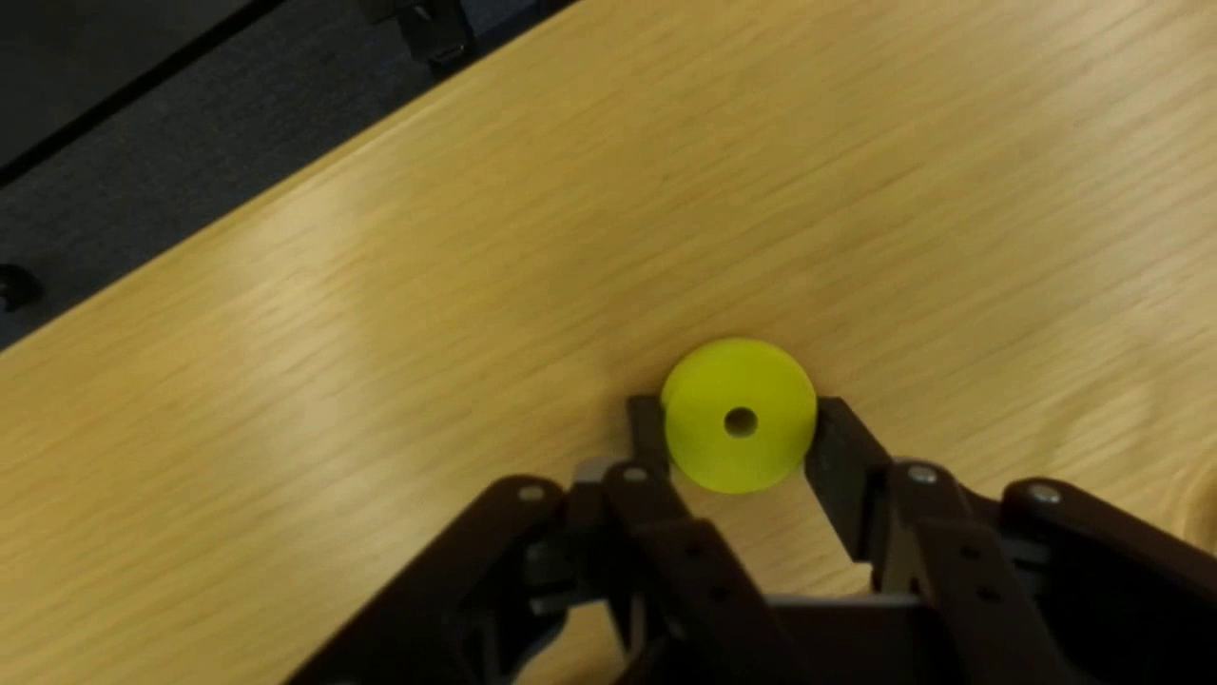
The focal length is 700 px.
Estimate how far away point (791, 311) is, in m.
0.168
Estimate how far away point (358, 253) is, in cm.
16.0
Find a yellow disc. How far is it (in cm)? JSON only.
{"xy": [737, 398], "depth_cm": 15.7}
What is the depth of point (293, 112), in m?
0.971
